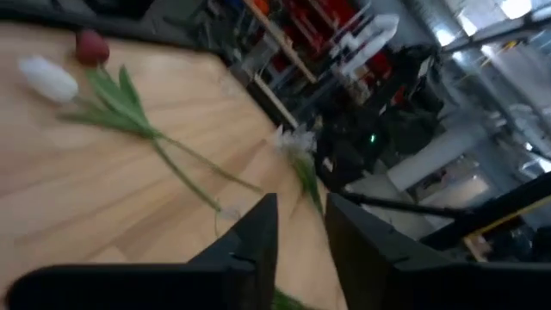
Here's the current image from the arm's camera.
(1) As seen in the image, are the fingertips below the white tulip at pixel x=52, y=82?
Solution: Yes
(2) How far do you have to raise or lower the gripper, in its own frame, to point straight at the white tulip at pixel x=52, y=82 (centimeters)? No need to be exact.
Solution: Up 3 centimeters
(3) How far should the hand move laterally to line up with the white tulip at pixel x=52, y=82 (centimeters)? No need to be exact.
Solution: Left 22 centimeters
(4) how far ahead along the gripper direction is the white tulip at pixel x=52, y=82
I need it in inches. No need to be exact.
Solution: 6 inches
